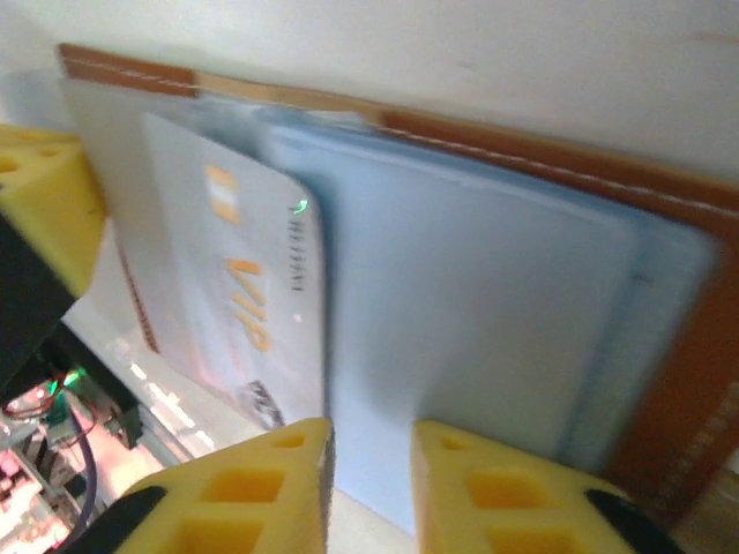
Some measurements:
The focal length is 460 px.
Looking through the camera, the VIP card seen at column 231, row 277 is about 11.1 centimeters away.
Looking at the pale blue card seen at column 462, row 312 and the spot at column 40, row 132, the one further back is the spot at column 40, row 132.
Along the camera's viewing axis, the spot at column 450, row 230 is 7.0 centimeters out.
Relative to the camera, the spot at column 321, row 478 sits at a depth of 7.7 centimeters.
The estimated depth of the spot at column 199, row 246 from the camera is 11.4 centimeters.
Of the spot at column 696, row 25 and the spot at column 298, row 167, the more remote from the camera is the spot at column 298, row 167.
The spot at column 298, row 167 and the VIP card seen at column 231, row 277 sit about 4.0 centimeters from each other.
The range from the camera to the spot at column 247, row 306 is 11.2 centimeters.
